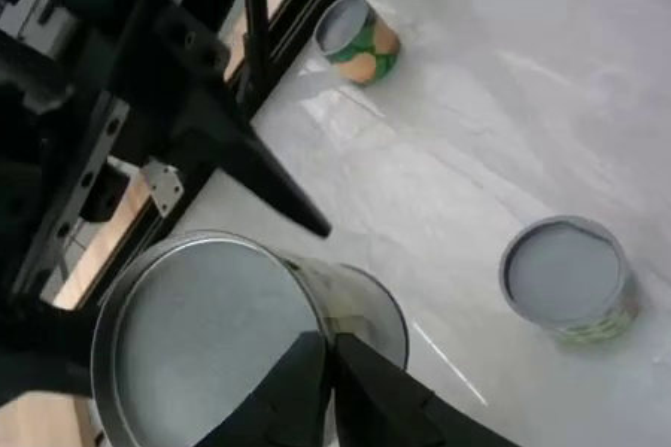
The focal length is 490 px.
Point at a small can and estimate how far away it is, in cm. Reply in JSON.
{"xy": [567, 279], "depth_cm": 26.1}
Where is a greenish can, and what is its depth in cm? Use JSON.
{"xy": [358, 42], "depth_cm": 43.9}
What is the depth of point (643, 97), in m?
0.310
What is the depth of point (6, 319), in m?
0.157
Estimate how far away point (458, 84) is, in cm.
41.1
